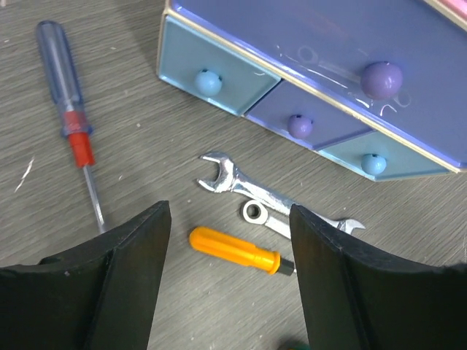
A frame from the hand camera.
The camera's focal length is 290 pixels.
Seen from the camera, is the motion left or right when the hand shifts sideways from where the orange-handled screwdriver at pixel x=208, y=240 is to where the blue-and-red screwdriver at pixel x=51, y=36 is?
Options: left | right

left

If the orange-handled screwdriver at pixel x=208, y=240 rolls and bumps the blue-and-red screwdriver at pixel x=51, y=36, does the blue-and-red screwdriver at pixel x=51, y=36 get pushed right or left as the camera sees it?
Options: right | left

left

Cropping away the lower part of the picture bit by bit, which of the orange-handled screwdriver at pixel x=208, y=240 or the blue-and-red screwdriver at pixel x=51, y=36 is the last to remain?
Options: the blue-and-red screwdriver | the orange-handled screwdriver

the blue-and-red screwdriver

